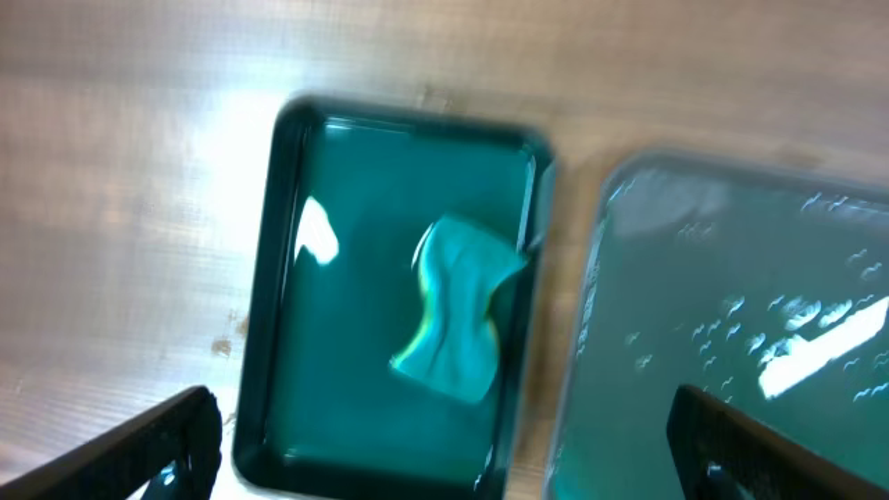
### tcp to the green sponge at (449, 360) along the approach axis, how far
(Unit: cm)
About 17.2 centimetres

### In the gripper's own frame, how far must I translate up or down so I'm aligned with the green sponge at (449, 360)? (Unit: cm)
Down: 12.9 centimetres

